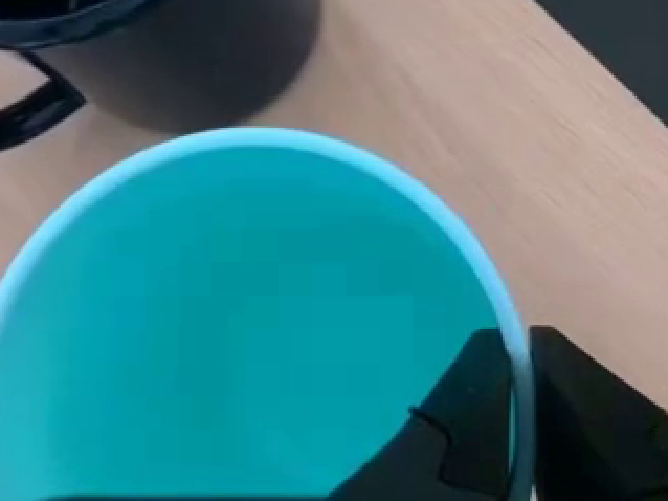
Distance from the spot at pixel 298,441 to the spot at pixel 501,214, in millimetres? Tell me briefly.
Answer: Roughly 99mm in a straight line.
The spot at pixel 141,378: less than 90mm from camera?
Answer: No
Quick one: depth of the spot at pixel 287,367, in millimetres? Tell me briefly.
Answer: Roughly 157mm from the viewpoint.
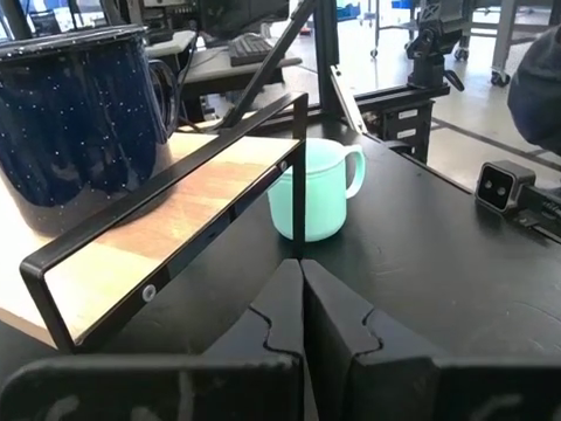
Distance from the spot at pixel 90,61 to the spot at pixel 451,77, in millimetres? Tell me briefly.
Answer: Roughly 943mm in a straight line.
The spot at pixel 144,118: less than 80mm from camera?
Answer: No
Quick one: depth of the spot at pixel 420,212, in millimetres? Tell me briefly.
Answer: Roughly 459mm from the viewpoint.
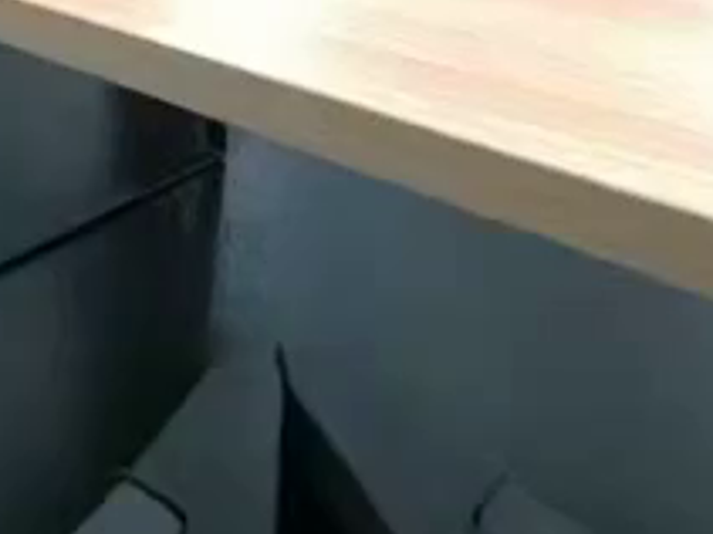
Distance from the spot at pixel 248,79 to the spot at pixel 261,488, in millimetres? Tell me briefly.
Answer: Roughly 137mm in a straight line.
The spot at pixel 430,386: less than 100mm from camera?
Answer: No
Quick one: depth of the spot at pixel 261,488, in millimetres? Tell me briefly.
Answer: Roughly 74mm from the viewpoint.
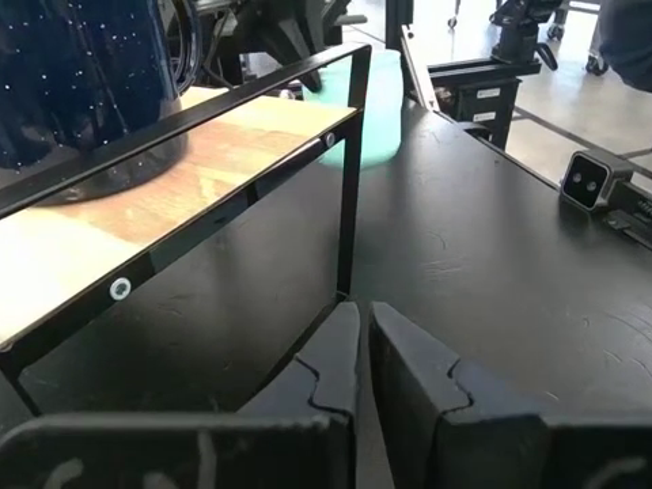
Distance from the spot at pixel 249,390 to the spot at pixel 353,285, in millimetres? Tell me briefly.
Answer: Roughly 122mm in a straight line.
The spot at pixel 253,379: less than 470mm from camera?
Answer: Yes
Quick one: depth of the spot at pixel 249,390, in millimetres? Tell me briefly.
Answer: Roughly 282mm from the viewpoint.
